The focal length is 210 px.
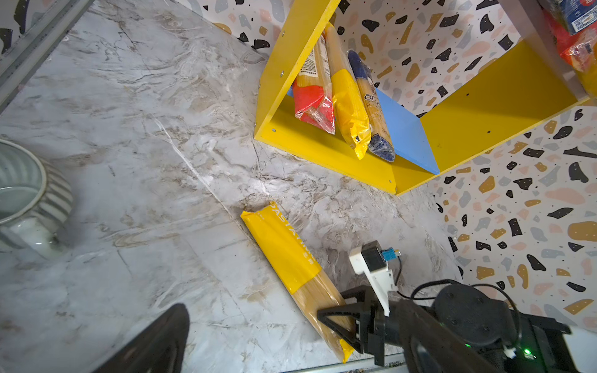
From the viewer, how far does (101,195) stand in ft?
0.948

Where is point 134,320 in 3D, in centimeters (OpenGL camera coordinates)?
(-19.8, -14.2, -25.7)

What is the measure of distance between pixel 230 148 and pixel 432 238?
0.696 m

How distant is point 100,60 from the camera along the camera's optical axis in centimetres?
36.0

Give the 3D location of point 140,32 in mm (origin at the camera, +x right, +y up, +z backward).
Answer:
(-312, 311, -425)

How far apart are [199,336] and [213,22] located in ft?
2.277

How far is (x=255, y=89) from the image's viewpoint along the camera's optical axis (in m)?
0.536

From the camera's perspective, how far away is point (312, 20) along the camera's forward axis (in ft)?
1.000

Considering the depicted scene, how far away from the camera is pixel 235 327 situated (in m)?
0.309

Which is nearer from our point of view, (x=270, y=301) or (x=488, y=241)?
(x=270, y=301)

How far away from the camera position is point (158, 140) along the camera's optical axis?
0.357 metres

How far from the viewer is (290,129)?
530mm

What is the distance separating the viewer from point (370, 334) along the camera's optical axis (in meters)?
0.292

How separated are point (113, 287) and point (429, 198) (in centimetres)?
94.4

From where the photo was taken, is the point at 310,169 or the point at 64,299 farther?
the point at 310,169

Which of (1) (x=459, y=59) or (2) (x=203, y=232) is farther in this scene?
(1) (x=459, y=59)

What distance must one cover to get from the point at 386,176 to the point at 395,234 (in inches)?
7.21
